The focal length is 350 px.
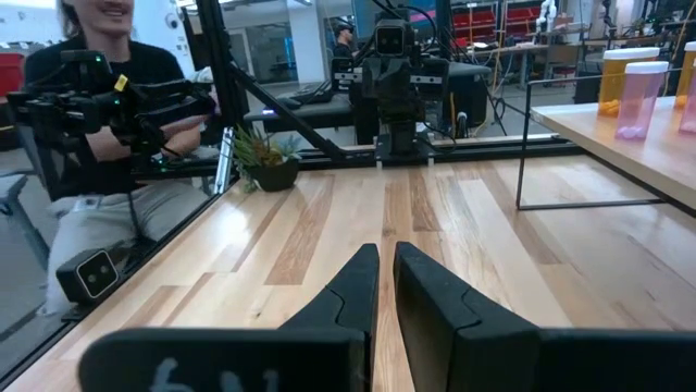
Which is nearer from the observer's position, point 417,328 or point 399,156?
point 417,328

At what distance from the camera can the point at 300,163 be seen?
77.8cm

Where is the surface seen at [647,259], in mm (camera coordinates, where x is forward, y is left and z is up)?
(381, -321, -67)

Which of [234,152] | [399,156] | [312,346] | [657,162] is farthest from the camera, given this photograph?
[399,156]

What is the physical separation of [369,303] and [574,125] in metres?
0.378

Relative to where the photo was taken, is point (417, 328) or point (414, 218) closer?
point (417, 328)

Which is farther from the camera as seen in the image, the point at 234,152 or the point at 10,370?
the point at 234,152

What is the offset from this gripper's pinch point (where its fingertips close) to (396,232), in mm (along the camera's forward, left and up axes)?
(381, -49, -29)

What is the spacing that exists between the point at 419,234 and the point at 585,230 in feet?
0.691

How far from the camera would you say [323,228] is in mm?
525

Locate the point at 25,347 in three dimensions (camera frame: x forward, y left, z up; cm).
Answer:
(34.5, 32.3, -14.7)

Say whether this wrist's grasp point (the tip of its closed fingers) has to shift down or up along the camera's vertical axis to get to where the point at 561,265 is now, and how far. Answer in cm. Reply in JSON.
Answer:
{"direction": "down", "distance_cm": 5.6}

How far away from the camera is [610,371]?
3.4 centimetres

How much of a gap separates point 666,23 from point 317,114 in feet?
13.849

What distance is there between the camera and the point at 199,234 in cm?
54.2

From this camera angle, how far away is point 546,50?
418.7cm

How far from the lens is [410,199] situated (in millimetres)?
586

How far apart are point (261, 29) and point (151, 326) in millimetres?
4770

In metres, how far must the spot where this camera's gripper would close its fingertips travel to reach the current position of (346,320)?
0.050

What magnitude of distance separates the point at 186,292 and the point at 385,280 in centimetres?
23.2

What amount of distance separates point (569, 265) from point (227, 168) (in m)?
0.612

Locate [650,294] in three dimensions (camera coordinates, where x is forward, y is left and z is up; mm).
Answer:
(333, -284, -92)

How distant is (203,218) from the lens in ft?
1.956

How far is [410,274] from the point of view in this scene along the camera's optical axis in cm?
8.6

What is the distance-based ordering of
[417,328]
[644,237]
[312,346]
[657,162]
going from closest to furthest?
[312,346], [417,328], [657,162], [644,237]

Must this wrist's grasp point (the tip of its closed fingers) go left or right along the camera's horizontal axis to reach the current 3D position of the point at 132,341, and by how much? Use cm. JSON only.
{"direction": "left", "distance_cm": 3.2}

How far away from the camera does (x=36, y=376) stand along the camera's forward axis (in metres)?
0.315
